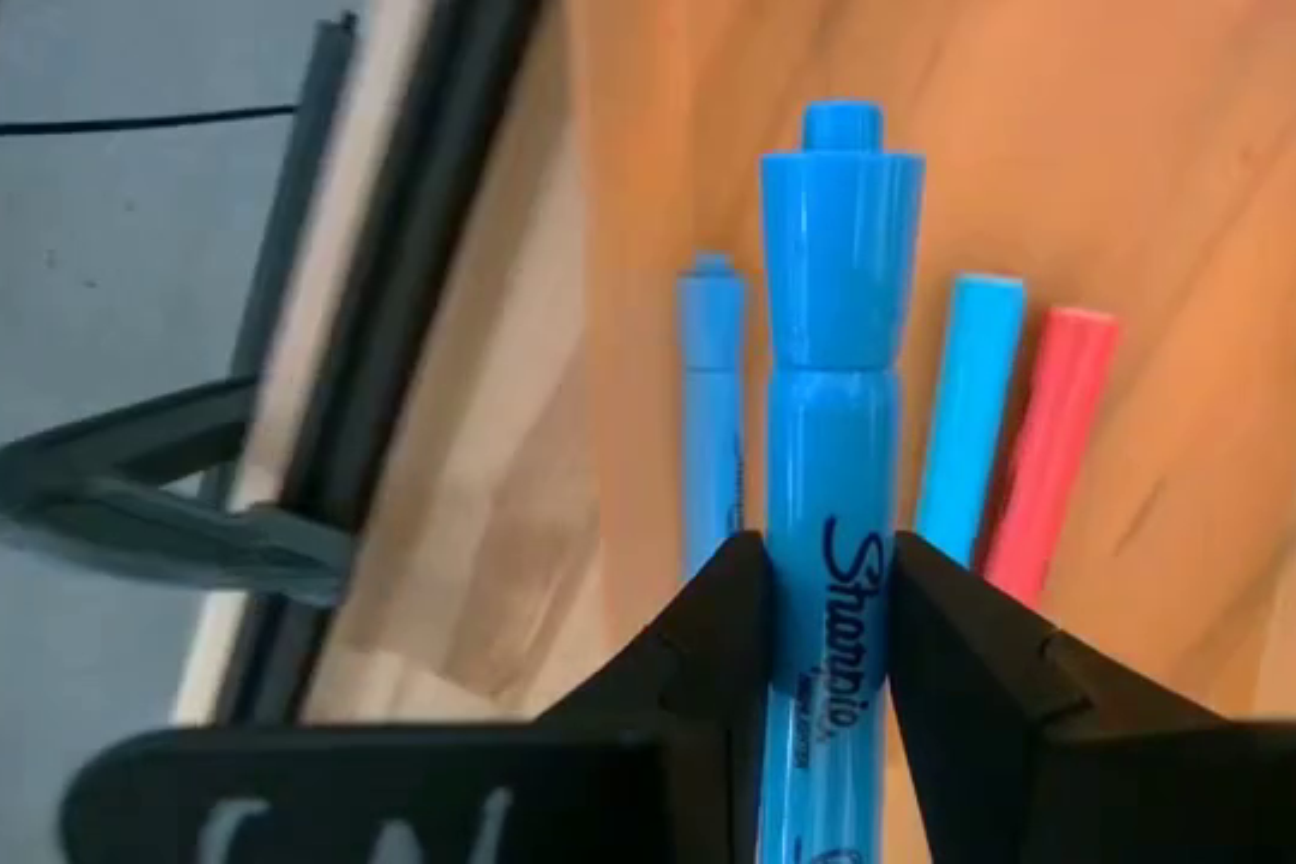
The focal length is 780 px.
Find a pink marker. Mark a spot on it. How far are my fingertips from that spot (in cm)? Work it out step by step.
Where the fingertips would meet: at (831, 575), depth ~ 11.0 cm
Pink marker: at (1076, 351), depth ~ 19.2 cm
Forward = object depth - fingertip depth = 19.2 - 11.0 = 8.2 cm
Right of the fingertips ~ 6.8 cm
Down from the fingertips ~ -4.1 cm
Distance = sqrt(forward**2 + right**2 + down**2) = sqrt(8.2**2 + 6.8**2 + (-4.1)**2) = 11.4 cm
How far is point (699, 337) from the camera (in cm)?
19.9
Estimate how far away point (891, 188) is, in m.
0.085
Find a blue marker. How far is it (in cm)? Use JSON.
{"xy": [841, 188], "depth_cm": 8.4}
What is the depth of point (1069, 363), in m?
0.193
